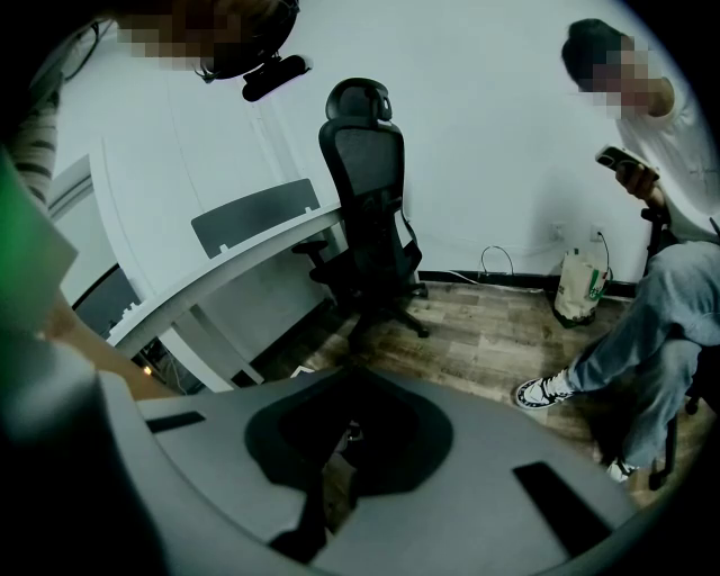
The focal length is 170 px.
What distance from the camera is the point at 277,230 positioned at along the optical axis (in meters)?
0.439

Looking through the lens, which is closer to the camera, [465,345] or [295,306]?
[465,345]

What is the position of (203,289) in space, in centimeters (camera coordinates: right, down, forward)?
(-38.4, 1.3, 33.8)

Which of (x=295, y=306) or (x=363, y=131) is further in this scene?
(x=295, y=306)

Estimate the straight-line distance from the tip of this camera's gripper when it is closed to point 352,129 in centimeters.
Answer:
63.4

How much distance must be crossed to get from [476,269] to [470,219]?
33.4cm

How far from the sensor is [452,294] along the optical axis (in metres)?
1.059

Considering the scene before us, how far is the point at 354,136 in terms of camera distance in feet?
1.484

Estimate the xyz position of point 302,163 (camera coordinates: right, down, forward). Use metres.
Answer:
(-0.405, -0.883, 1.061)

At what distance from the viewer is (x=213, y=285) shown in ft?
1.170

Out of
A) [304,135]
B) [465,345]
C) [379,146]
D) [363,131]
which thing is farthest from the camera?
[304,135]

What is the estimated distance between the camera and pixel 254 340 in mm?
1016

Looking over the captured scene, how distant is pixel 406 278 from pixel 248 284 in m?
0.937

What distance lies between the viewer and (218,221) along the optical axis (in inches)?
28.29

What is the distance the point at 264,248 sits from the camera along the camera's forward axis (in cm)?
43.8

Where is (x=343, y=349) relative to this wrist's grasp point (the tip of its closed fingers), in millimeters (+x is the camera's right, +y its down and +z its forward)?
(-77, 339, 883)

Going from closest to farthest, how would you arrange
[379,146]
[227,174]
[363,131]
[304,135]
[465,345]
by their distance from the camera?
[363,131]
[379,146]
[465,345]
[227,174]
[304,135]

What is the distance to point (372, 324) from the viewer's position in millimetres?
1097

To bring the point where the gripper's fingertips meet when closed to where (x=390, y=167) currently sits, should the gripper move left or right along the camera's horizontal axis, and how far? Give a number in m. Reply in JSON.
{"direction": "right", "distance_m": 0.158}

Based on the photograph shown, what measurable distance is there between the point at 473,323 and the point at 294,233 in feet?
3.106

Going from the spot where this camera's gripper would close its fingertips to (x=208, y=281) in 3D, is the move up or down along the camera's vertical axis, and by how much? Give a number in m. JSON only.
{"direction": "up", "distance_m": 0.060}

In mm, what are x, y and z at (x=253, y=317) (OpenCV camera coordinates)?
(-681, 219, 1009)

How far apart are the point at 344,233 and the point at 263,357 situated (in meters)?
1.107

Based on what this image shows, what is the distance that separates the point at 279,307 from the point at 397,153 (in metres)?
1.172

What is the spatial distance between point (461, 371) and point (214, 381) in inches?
35.10

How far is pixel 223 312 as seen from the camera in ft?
2.827
